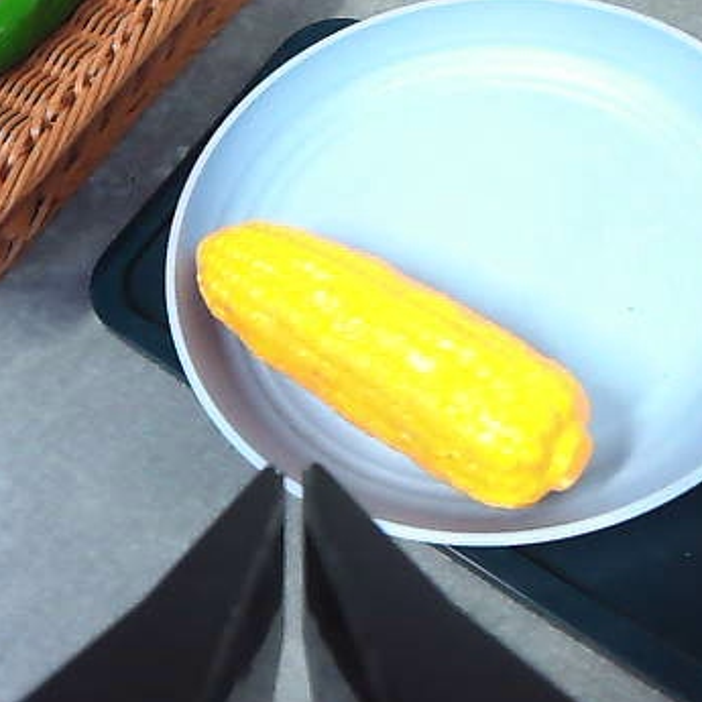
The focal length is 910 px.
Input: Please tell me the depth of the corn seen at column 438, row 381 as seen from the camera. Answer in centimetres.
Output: It's about 23.9 cm away.
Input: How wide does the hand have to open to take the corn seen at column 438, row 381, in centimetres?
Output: 4.4 cm or so.
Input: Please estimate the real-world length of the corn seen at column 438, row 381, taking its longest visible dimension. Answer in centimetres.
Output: I'd put the corn seen at column 438, row 381 at 13.1 cm.
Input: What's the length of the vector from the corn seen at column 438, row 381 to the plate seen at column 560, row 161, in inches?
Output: That's roughly 4.6 in.
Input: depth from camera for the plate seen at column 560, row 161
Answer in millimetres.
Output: The plate seen at column 560, row 161 sits about 317 mm away.
